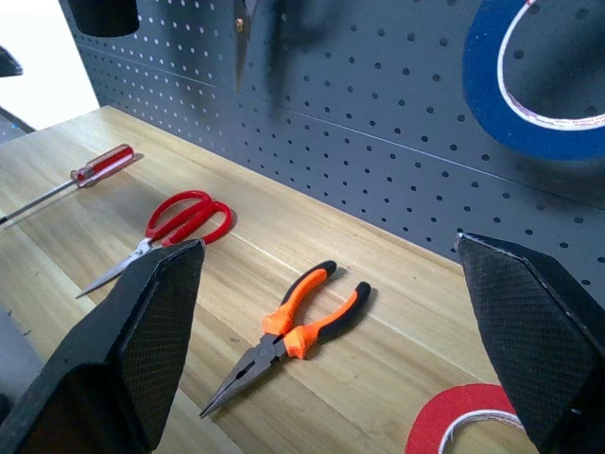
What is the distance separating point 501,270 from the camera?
82mm

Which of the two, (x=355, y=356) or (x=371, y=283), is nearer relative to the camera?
(x=355, y=356)

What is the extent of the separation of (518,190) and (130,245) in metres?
0.355

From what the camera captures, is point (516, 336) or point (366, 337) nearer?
point (516, 336)

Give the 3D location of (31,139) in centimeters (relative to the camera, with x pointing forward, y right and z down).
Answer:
(56.4, -40.6, -13.4)

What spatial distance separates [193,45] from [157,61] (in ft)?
0.301

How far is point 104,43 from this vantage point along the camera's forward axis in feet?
1.799

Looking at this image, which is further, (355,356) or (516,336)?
(355,356)

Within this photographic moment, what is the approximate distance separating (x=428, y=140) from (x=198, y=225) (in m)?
0.243

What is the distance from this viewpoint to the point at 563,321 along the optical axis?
0.209ft

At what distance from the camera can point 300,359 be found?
277 mm

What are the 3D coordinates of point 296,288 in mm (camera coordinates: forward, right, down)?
(310, 0, 51)

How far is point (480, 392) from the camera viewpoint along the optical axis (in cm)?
24.9

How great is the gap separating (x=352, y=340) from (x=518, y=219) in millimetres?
160

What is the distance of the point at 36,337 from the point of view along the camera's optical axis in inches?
11.97

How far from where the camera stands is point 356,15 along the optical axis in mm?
279

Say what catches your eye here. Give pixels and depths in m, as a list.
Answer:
- slim red-handled screwdriver (90, 172): 0.469 m

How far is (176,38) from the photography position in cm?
43.2
